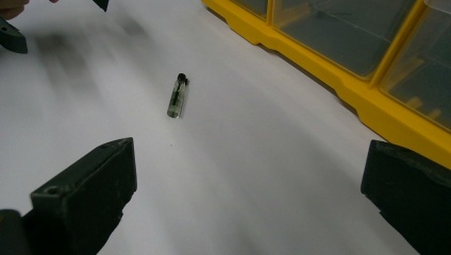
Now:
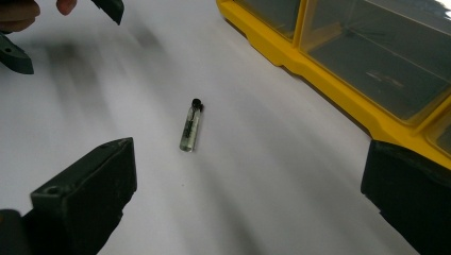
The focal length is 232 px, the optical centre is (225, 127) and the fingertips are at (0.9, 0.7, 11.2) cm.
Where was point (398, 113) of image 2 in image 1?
[357, 71]
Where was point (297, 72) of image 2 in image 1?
[272, 47]
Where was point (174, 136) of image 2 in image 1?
[162, 105]
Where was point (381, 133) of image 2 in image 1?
[345, 90]
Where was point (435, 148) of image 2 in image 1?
[389, 97]
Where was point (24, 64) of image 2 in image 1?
[19, 42]
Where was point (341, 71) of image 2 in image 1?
[309, 41]
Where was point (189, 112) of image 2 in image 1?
[175, 85]
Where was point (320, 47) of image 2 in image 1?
[292, 24]
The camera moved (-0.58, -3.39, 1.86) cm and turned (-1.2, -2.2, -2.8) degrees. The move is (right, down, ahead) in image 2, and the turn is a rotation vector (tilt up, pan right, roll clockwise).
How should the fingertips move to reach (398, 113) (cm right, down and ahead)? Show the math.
In image 1: (357, 71)
Lens distortion: small
With the camera's turn undone = (357, 71) rotated by (1.2, 2.2, 2.8) degrees = (373, 71)
Disparity in y = 71 − 113 = -42 px
Pixels from centre = 71 − 127 = -56 px
Depth = (focal length × move down − pixels from centre × move ahead) ÷ disparity = (232 × (-3.39) − (-56) × 1.86) ÷ (-42) = (-786.48 − (-104.16)) ÷ (-42) = -682.32 ÷ (-42) = 16.2 cm
Right of the camera = (x − centre x) × depth ÷ focal length = (398 − 225) × 16.2 ÷ 232 = 12.1 cm
Down from the camera = (y − centre y) × depth ÷ focal length = (113 − 127) × 16.2 ÷ 232 = -1.0 cm
From the fingertips = (right, down, depth) − fingertips = (12.1, -1.0, 16.2) − (0.9, 0.7, 11.2) = (11.2, -1.7, 5.0) cm
Would closing now pinch that exact spot? no
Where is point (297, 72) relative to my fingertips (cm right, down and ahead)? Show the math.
In image 1: (272, 47)
Lens distortion: small
With the camera's turn undone = (272, 47) rotated by (1.2, 2.2, 2.8) degrees = (286, 43)
Disparity in y = 43 − 72 = -29 px
Pixels from centre = 43 − 127 = -84 px
Depth = (focal length × move down − pixels from centre × move ahead) ÷ disparity = (232 × (-3.39) − (-84) × 1.86) ÷ (-29) = (-786.48 − (-156.24)) ÷ (-29) = -630.24 ÷ (-29) = 21.7 cm
Right of the camera = (x − centre x) × depth ÷ focal length = (297 − 225) × 21.7 ÷ 232 = 6.7 cm
Down from the camera = (y − centre y) × depth ÷ focal length = (72 − 127) × 21.7 ÷ 232 = -5.1 cm
From the fingertips = (right, down, depth) − fingertips = (6.7, -5.1, 21.7) − (0.9, 0.7, 11.2) = (5.8, -5.8, 10.5) cm
Would closing now pinch that exact spot? no
